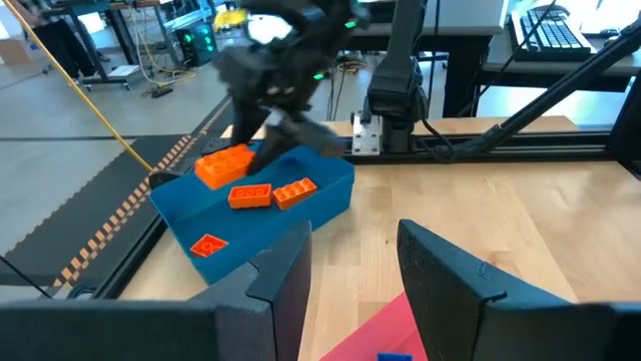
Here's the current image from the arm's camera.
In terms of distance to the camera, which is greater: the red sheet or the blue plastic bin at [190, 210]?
blue plastic bin
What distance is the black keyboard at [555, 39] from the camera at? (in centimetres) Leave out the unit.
78.3
